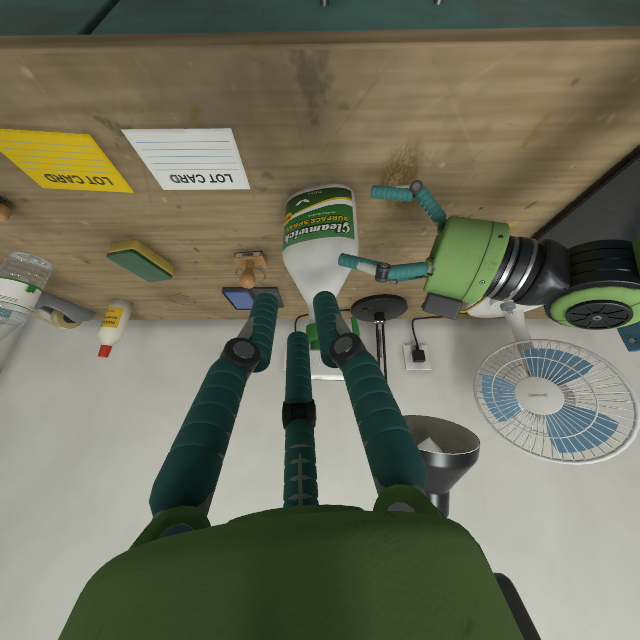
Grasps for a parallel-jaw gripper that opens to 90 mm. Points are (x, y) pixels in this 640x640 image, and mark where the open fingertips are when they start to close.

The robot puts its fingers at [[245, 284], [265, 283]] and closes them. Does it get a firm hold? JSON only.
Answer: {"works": false, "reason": "misses"}

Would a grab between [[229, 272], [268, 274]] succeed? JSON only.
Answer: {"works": true}

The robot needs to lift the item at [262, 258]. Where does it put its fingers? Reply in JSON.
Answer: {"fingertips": [[238, 273], [258, 271]]}

